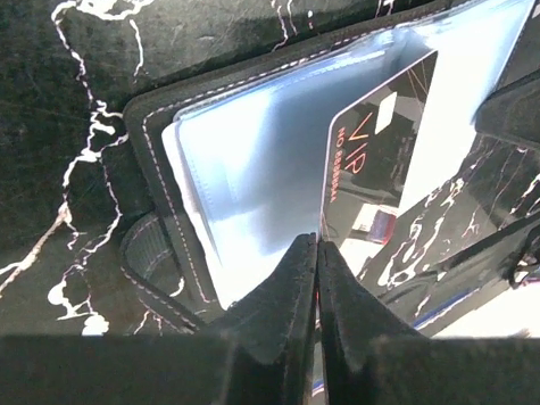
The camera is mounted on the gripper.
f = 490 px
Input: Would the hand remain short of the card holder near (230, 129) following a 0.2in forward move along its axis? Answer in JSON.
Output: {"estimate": true}
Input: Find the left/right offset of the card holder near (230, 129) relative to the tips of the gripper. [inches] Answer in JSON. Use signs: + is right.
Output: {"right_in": -1}
